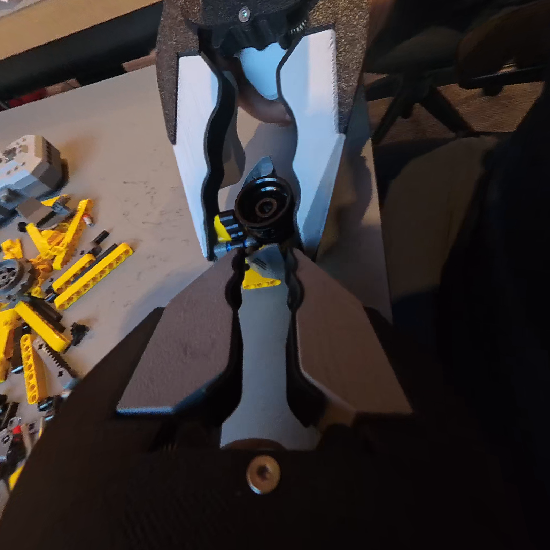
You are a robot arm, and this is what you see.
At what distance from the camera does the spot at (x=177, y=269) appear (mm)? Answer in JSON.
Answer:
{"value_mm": 204}
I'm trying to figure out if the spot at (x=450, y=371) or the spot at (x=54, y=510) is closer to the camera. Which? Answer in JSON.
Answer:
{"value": "spot at (x=54, y=510)"}
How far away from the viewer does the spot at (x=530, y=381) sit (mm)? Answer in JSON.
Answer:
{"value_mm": 141}
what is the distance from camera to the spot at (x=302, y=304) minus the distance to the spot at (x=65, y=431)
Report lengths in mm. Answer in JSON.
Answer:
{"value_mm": 37}
